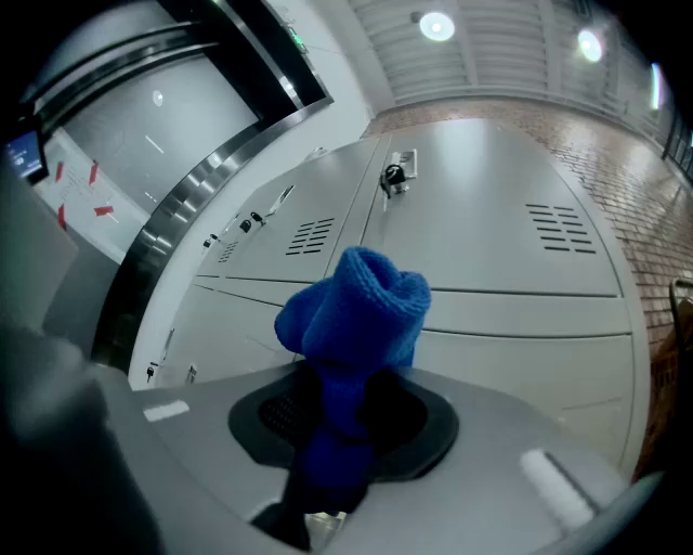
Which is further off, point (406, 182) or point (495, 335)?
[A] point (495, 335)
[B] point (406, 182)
B
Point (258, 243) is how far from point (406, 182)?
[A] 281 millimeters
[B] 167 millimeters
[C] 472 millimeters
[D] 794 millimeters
A
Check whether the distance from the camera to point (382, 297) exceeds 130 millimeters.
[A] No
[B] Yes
A
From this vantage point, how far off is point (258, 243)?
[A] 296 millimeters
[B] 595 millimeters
A
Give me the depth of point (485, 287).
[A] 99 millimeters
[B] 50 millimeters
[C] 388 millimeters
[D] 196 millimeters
A
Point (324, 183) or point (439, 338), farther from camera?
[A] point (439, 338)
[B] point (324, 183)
B
